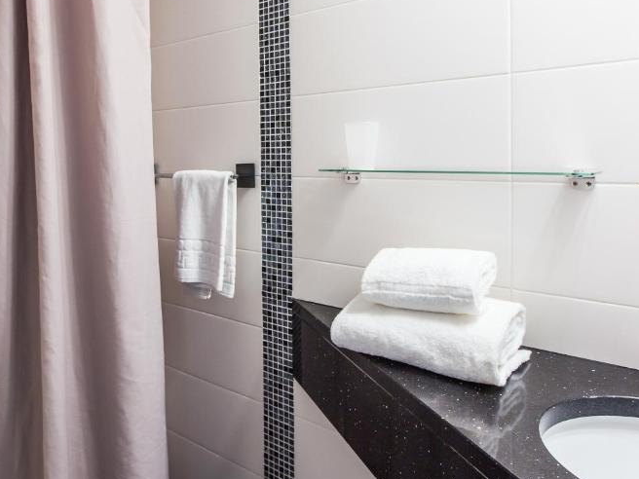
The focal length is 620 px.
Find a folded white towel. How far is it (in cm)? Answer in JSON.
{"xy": [439, 338], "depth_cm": 108.8}
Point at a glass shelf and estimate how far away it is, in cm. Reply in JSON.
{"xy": [570, 176], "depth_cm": 116.1}
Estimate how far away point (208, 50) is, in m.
1.73
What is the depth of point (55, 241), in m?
1.39
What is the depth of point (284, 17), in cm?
156.5
